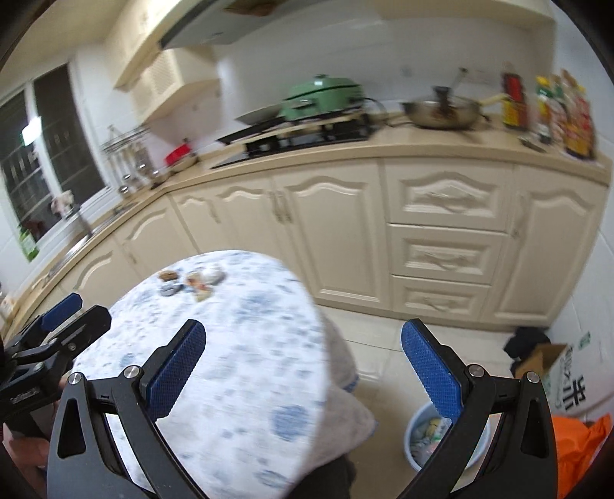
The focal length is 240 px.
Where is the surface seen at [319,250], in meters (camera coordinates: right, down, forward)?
(0.070, -0.008, 0.948)

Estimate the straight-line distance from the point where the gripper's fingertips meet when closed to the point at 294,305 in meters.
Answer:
0.192

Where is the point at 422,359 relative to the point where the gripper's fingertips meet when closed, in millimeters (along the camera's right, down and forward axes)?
(51, 10, -44)

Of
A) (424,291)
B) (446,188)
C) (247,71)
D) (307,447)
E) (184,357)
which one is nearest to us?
(184,357)

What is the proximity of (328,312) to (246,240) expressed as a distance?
544mm

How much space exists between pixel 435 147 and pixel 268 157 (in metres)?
0.563

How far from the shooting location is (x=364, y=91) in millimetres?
923

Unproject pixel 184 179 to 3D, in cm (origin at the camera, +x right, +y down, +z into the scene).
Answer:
(-63.6, -39.2, 112.4)

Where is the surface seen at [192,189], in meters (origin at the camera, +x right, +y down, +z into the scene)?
(-0.558, -0.323, 1.084)

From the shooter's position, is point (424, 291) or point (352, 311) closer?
point (424, 291)

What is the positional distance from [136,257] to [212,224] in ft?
1.645

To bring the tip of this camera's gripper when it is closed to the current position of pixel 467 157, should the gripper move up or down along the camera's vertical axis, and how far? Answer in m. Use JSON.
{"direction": "up", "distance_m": 0.284}

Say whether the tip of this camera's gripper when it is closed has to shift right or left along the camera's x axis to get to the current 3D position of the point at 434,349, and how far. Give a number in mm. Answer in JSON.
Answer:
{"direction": "right", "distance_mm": 53}

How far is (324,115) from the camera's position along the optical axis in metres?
0.688

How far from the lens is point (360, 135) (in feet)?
2.324

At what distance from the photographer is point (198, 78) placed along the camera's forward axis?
1.052 m

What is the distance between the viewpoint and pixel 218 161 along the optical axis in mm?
1207

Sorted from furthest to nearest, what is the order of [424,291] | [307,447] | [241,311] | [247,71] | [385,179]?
[247,71] → [424,291] → [385,179] → [241,311] → [307,447]

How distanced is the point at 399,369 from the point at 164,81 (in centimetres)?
202.2

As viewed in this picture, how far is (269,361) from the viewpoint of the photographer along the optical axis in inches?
9.96

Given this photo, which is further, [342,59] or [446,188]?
[342,59]

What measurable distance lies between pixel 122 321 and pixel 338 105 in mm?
859

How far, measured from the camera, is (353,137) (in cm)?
70.8

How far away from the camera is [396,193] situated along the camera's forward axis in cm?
64.2

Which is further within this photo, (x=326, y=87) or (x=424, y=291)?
(x=424, y=291)

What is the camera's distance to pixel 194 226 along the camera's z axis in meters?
1.300

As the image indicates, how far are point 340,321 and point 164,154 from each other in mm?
1880
